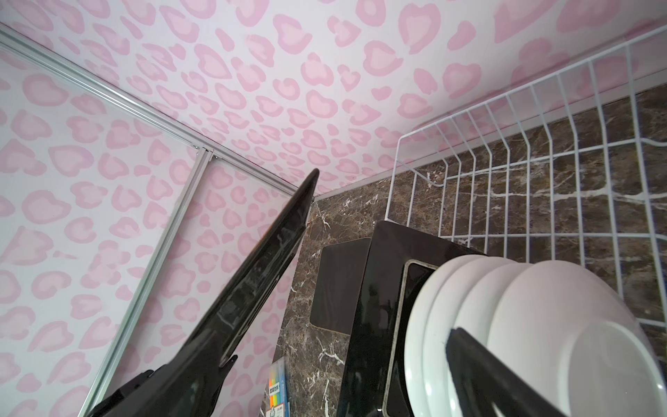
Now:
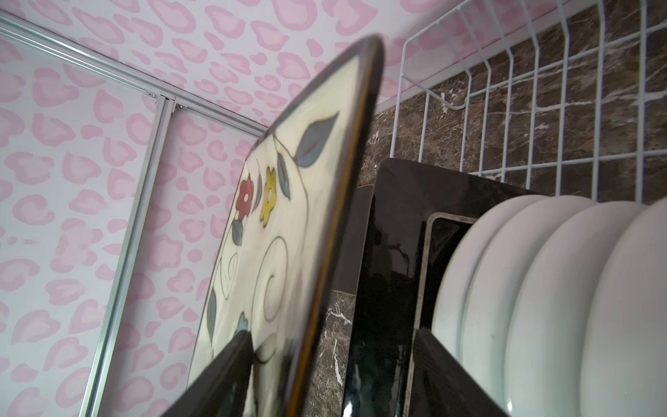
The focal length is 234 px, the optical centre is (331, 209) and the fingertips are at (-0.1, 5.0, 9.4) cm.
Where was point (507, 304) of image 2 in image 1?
[450, 326]
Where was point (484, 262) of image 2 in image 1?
[439, 295]
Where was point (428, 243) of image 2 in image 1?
[405, 279]
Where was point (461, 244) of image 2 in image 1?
[427, 282]
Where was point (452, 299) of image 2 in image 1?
[419, 320]
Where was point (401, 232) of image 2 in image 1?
[388, 271]
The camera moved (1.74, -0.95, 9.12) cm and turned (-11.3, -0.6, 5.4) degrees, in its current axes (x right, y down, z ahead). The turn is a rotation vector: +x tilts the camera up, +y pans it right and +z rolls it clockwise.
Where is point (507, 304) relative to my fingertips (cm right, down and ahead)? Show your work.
Match in image 1: (450, 326)
Lens distortion: small
Without the rotation = (450, 326) rotated by (11.3, 0.6, -5.4) degrees = (453, 263)
Parallax in x = 453 − 507 = -54 px
Pixels from centre = 453 − 331 = 122 px
Depth = (focal length × move right − pixels from centre × move ahead) ÷ parallax = (234 × 1.74 − 122 × 9.12) ÷ (-54) = (407.16 − 1112.64) ÷ (-54) = -705.48 ÷ (-54) = 13.1 cm
Right of the camera ≈ 10.0 cm
Down from the camera ≈ 5.0 cm
From the fingertips = (right, down, depth) − fingertips = (10.0, 5.0, 13.1) − (-0.1, 5.0, 9.4) = (10.1, 0.0, 3.7) cm
Is that point where the fingertips would close? no
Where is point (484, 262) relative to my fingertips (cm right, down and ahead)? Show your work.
Match in image 1: (439, 295)
Lens distortion: small
Without the rotation = (439, 295) rotated by (11.3, 0.6, -5.4) degrees = (442, 236)
Parallax in x = 442 − 484 = -42 px
Pixels from centre = 442 − 331 = 111 px
Depth = (focal length × move right − pixels from centre × move ahead) ÷ parallax = (234 × 1.74 − 111 × 9.12) ÷ (-42) = (407.16 − 1012.32) ÷ (-42) = -605.16 ÷ (-42) = 14.4 cm
Right of the camera ≈ 9.4 cm
Down from the camera ≈ 3.1 cm
From the fingertips = (right, down, depth) − fingertips = (9.4, 3.1, 14.4) − (-0.1, 5.0, 9.4) = (9.5, -1.9, 5.0) cm
Is that point where the fingertips would close? no
